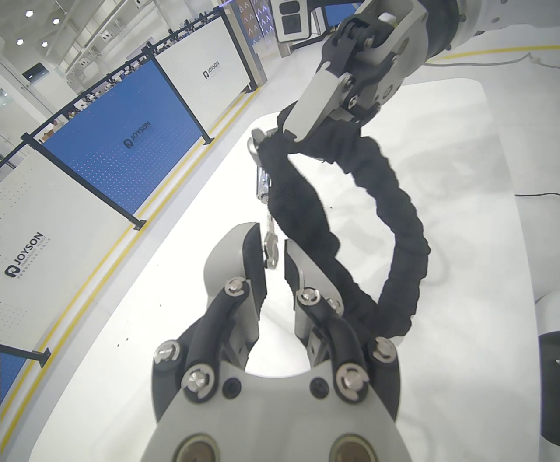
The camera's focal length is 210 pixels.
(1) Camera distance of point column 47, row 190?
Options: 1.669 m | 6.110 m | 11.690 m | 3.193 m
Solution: 1.669 m
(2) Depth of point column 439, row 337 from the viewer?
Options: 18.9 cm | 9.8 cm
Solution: 18.9 cm
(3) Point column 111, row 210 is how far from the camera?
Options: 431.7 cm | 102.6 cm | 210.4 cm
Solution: 210.4 cm
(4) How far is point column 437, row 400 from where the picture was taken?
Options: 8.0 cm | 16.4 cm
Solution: 16.4 cm
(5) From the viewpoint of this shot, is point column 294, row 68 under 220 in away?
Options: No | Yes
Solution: Yes
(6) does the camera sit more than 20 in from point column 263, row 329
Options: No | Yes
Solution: No
